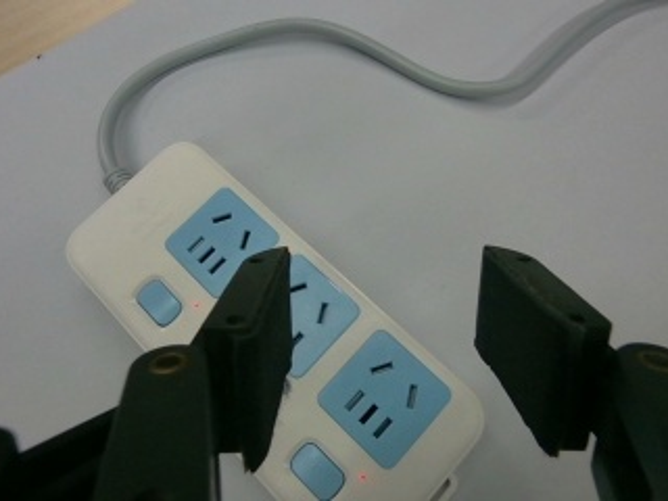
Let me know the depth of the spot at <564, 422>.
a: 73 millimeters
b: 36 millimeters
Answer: a: 73 millimeters
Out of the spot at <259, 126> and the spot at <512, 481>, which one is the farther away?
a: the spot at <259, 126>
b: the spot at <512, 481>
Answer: a: the spot at <259, 126>
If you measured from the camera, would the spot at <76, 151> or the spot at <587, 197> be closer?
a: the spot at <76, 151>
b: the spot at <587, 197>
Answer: b: the spot at <587, 197>
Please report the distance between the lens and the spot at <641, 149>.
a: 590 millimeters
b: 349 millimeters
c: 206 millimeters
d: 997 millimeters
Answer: c: 206 millimeters
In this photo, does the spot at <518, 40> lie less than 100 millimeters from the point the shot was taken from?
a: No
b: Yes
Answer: a: No
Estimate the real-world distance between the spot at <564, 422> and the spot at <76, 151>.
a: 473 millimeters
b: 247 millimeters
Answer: b: 247 millimeters
